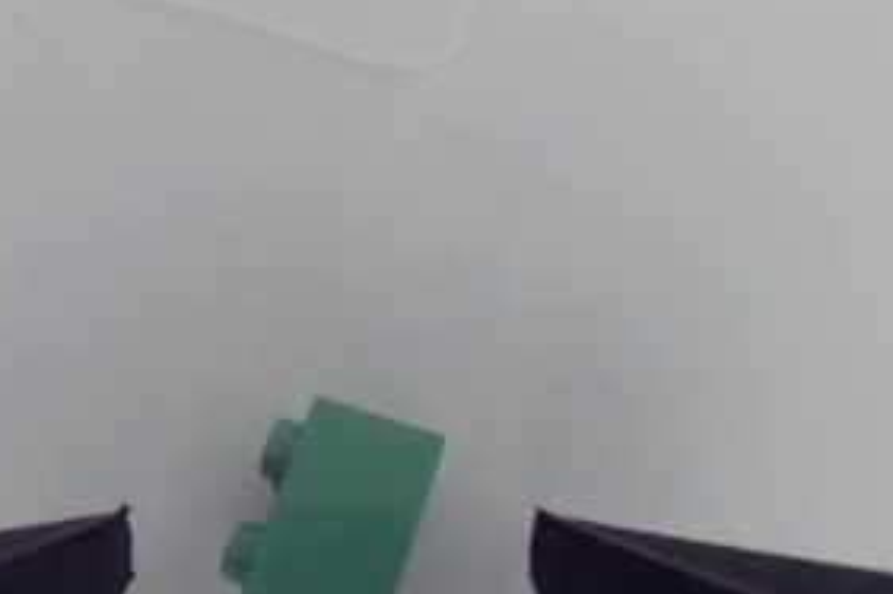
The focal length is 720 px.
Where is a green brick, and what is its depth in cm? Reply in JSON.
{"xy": [316, 560], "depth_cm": 9.3}
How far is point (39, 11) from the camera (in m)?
0.17
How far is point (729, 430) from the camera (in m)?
0.13
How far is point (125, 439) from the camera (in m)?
0.13
